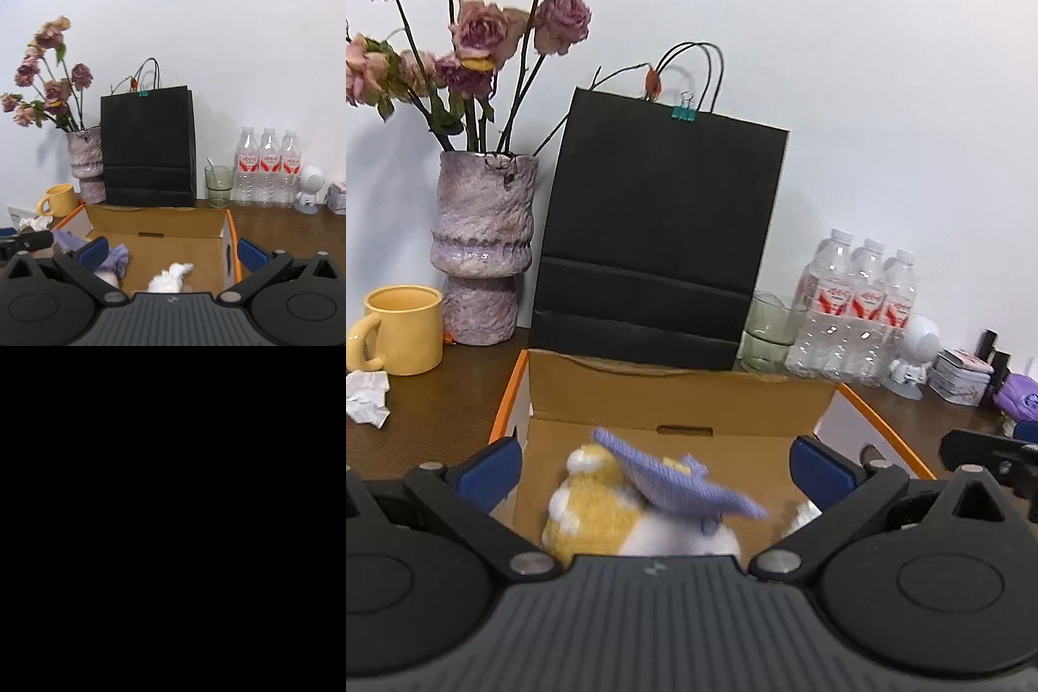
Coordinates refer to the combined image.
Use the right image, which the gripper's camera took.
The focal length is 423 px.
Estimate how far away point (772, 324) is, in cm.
56.8
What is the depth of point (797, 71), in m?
0.494
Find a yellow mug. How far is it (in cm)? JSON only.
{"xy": [402, 331], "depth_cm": 38.4}
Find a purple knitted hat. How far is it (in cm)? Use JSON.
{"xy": [670, 486], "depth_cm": 19.9}
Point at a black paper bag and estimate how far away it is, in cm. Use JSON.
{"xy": [659, 230], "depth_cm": 46.6}
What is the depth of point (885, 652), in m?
0.036
